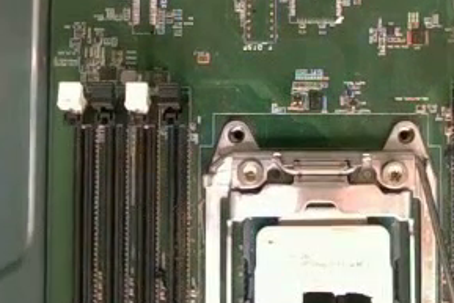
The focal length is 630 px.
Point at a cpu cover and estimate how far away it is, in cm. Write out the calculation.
Position in the image: (322, 190)
Endpoints: (205, 249), (434, 249)
Size in the image = 434 - 205 = 229 px
Physical size: about 7.5 cm
Distance = focal length * physical size / size in the image = 630 * 7.5 / 229 = 20.6 cm
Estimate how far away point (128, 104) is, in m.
0.19
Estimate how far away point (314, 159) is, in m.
0.20
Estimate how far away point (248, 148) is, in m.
0.20
